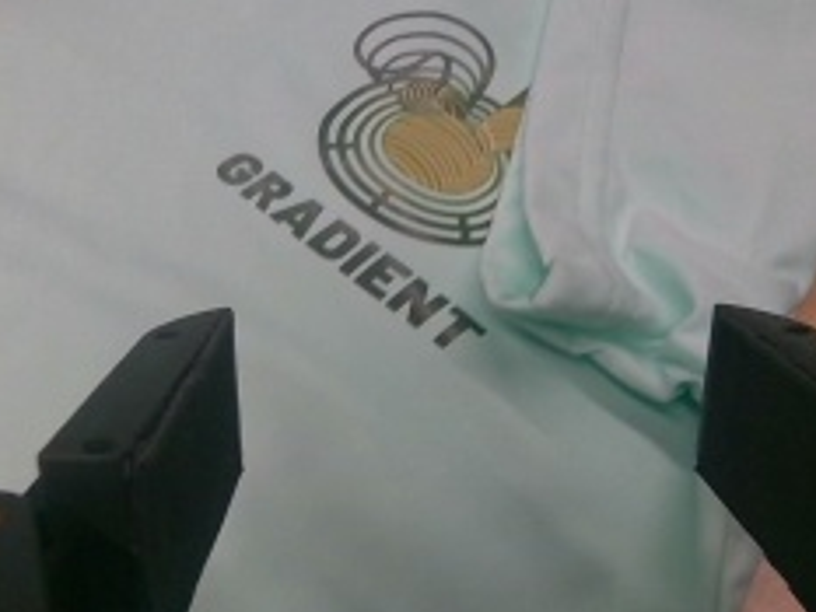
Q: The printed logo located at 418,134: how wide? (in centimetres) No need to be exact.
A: 4 cm
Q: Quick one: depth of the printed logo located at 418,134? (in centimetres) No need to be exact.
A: 17 cm
